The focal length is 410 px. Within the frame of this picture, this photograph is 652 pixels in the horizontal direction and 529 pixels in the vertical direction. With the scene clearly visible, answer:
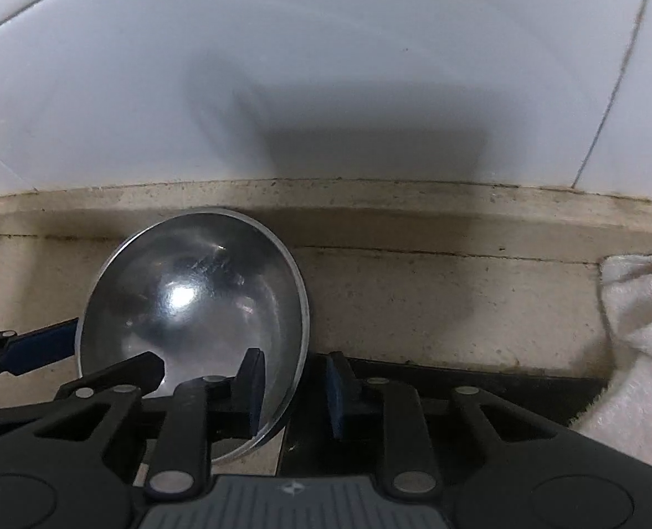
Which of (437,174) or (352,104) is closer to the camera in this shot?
(352,104)

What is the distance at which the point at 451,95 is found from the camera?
12.6 cm

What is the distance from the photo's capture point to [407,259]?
209 millimetres

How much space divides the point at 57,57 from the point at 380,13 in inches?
4.88

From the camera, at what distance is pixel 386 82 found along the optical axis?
0.126 meters

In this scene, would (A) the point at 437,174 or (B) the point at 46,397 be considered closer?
(A) the point at 437,174

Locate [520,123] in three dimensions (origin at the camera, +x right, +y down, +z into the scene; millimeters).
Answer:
(71, -50, 131)

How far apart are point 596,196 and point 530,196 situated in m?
0.034

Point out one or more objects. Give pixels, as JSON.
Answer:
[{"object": "black mat", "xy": [455, 378]}]

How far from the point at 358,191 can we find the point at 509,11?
107 mm

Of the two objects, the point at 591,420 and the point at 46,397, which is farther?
the point at 46,397

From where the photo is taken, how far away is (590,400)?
15.5 cm

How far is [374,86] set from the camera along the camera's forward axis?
0.129 metres

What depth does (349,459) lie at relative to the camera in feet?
0.556

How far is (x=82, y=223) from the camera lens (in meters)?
0.243

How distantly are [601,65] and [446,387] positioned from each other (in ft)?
0.476

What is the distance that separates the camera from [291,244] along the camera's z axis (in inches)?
8.77

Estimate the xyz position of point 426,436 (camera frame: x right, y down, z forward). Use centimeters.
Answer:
(1.9, 3.2, 7.0)
